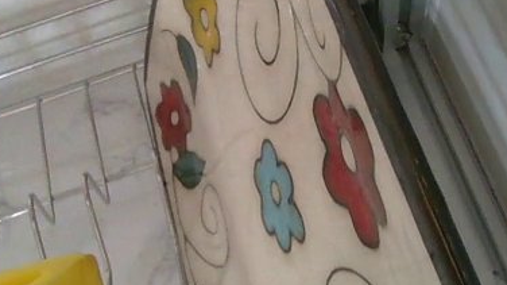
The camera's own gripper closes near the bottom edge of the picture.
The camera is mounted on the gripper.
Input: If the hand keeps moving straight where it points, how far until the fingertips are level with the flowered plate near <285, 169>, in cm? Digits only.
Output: 6.3
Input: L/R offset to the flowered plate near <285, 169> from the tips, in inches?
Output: left by 0.5
